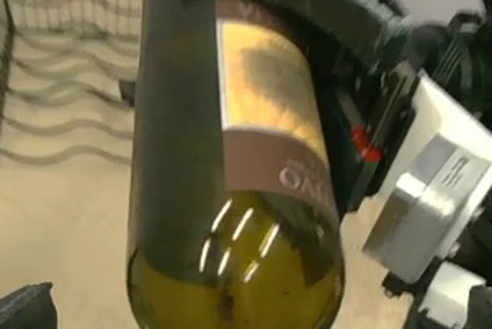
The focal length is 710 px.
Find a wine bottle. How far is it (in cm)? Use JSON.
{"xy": [236, 249], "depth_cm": 20.9}
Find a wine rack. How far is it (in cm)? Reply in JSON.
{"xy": [53, 36], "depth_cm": 81.2}
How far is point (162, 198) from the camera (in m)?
0.224
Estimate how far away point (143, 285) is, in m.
0.216
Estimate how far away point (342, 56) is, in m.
0.293
